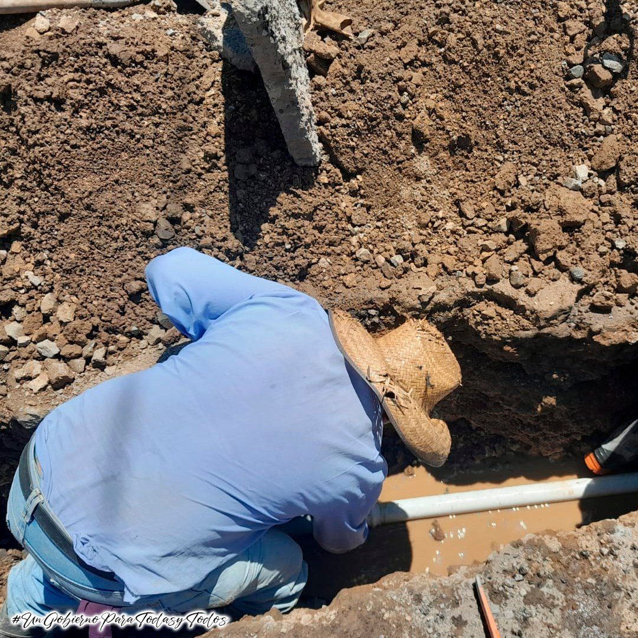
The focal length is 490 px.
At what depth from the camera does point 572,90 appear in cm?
199

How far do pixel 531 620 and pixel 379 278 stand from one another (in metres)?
1.42

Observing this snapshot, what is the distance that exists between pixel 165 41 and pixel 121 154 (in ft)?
1.63

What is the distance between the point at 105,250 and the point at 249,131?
82cm

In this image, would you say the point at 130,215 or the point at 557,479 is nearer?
the point at 130,215

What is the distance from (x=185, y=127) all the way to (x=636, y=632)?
2579mm

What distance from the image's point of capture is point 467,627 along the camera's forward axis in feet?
6.01

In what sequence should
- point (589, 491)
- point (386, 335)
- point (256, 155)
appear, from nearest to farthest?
point (386, 335), point (256, 155), point (589, 491)

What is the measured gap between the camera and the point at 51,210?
84.0 inches

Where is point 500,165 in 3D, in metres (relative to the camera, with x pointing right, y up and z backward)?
(0.76, 0.64, -2.06)

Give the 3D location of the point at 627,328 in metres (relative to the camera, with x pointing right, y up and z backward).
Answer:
(1.22, -0.04, -1.95)

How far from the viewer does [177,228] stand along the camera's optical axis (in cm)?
216

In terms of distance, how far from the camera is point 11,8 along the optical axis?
80.9 inches

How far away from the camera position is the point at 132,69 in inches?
80.4

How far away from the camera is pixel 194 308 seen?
5.40ft

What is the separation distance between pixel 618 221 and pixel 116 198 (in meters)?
2.08

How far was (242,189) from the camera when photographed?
2.13m

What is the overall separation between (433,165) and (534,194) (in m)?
0.42

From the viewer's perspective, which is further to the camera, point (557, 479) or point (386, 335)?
point (557, 479)

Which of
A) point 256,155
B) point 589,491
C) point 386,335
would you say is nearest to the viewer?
point 386,335

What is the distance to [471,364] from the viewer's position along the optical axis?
2295mm

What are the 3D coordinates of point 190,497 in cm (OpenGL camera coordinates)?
(-36, -50, -140)

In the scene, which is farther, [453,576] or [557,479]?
[557,479]
